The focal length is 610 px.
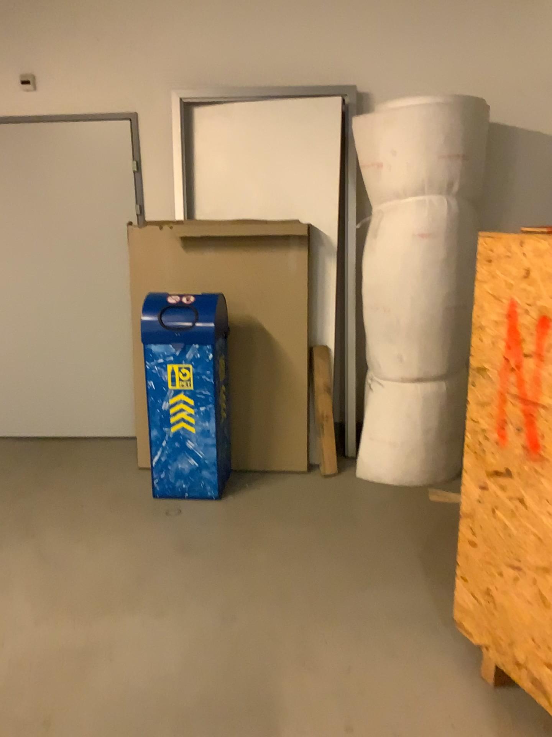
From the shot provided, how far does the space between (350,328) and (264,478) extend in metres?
0.99

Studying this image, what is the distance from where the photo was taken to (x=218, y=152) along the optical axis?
11.7 feet

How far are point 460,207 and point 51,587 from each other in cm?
258

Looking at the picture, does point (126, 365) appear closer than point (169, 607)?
No

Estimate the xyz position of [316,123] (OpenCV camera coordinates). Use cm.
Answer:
(23, -132, 342)

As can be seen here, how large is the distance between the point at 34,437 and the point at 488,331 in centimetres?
332

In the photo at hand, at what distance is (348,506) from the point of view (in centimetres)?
315

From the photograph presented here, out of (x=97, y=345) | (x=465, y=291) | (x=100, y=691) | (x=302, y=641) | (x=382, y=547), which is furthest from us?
(x=97, y=345)

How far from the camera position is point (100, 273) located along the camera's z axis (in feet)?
12.7

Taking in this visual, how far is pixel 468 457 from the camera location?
6.35 ft

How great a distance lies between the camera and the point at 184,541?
2.85m

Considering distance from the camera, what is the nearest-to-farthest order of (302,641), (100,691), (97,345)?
1. (100,691)
2. (302,641)
3. (97,345)

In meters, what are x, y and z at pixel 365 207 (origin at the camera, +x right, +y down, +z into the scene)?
(0.49, -0.83, 3.33)

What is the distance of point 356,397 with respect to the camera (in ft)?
11.5

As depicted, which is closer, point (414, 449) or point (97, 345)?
point (414, 449)

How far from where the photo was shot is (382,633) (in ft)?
7.23

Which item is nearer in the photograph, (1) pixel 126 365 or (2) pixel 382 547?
(2) pixel 382 547

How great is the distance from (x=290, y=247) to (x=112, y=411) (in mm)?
1678

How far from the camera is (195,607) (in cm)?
237

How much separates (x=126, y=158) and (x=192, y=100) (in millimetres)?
522

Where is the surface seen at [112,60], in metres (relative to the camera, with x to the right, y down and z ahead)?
(-0.95, -1.75, 3.57)

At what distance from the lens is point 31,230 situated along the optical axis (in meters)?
3.83

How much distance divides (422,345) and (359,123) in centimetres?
116
